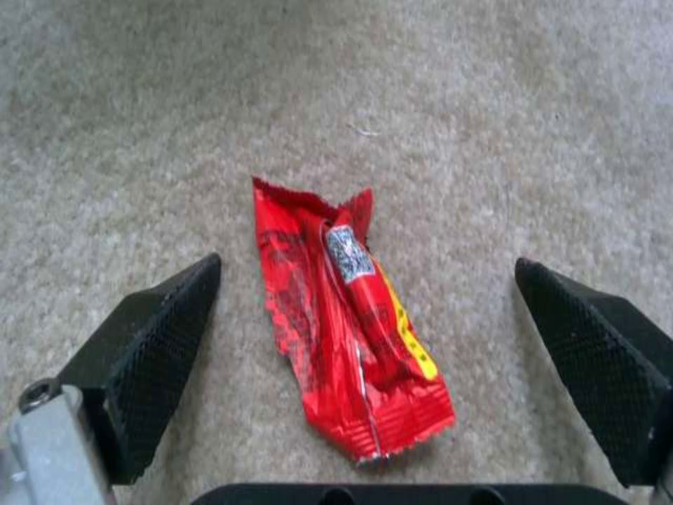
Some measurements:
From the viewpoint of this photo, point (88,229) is 13.3 cm away.
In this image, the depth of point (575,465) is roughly 11.5 cm.
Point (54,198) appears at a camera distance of 13.6 cm.
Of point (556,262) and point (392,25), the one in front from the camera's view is point (556,262).
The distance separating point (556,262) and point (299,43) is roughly 14.7 cm.
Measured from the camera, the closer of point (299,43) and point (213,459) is point (213,459).
